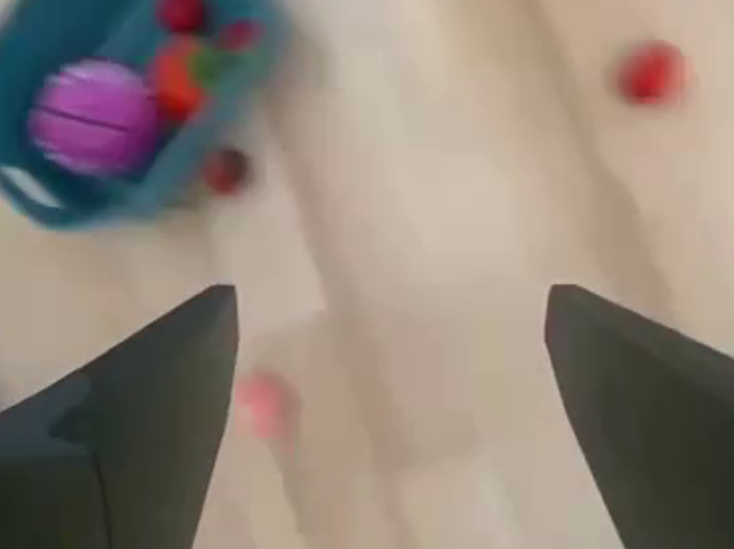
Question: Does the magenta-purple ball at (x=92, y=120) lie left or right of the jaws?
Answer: left

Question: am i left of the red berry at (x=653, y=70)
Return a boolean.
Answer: true

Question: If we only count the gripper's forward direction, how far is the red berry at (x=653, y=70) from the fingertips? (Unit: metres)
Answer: 0.173 m

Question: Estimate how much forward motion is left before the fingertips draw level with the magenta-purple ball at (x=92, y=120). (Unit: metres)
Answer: 0.193 m

